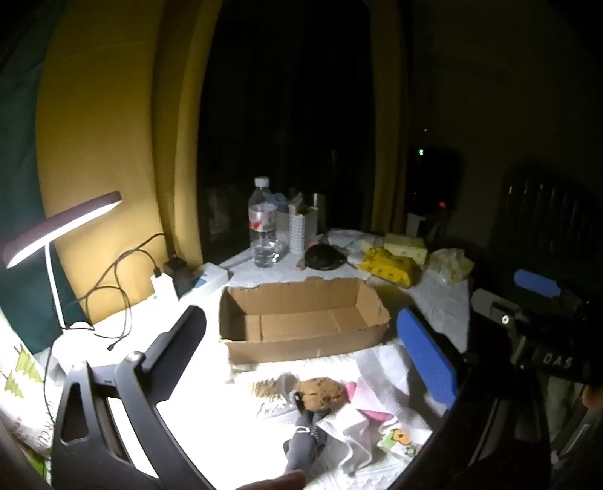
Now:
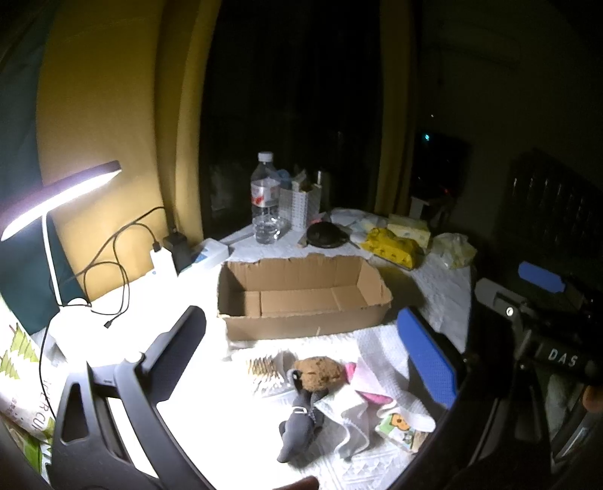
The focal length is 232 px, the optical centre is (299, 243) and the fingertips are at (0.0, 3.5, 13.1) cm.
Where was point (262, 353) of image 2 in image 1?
[264, 376]
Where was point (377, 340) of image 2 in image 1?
[376, 359]
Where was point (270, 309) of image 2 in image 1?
[271, 333]
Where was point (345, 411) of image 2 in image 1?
[347, 429]
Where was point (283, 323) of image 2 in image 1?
[284, 347]
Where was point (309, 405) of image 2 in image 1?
[311, 424]
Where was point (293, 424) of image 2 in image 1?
[296, 443]
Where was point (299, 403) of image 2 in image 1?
[302, 423]
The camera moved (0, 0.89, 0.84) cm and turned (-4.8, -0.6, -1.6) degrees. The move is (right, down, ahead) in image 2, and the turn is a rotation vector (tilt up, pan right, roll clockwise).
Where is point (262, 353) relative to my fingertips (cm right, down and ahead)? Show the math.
Match in image 1: (264, 376)
Lens distortion: too large to triangulate
Estimated depth ~ 27.5 cm
Right of the camera ~ -4.9 cm
Down from the camera ~ 14.4 cm
Offset = (right, down, depth) - fingertips = (-4.9, 14.4, 27.5) - (0.0, 3.5, 13.1) = (-4.9, 10.9, 14.4) cm
Between the fingers? no
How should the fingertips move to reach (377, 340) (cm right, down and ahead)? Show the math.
Match in image 1: (376, 359)
Lens distortion: too large to triangulate
Estimated depth ~ 27.1 cm
Right of the camera ~ 10.2 cm
Down from the camera ~ 12.7 cm
Offset = (right, down, depth) - fingertips = (10.2, 12.7, 27.1) - (0.0, 3.5, 13.1) = (10.2, 9.2, 14.0) cm
Between the fingers? no
